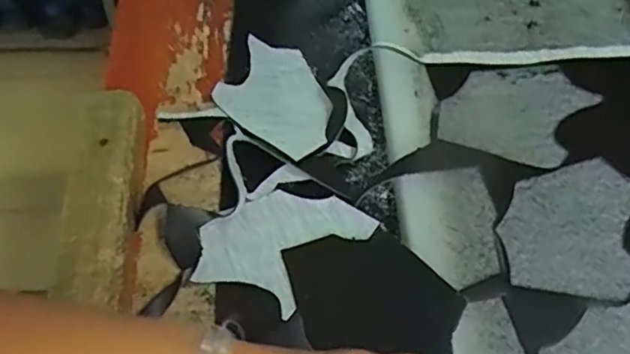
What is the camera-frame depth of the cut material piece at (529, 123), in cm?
48.4
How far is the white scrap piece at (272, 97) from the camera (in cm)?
51.2
